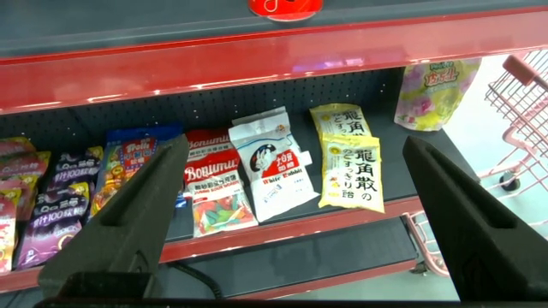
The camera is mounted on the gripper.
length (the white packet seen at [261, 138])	205 mm
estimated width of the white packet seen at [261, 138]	119 mm
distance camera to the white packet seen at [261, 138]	627 mm
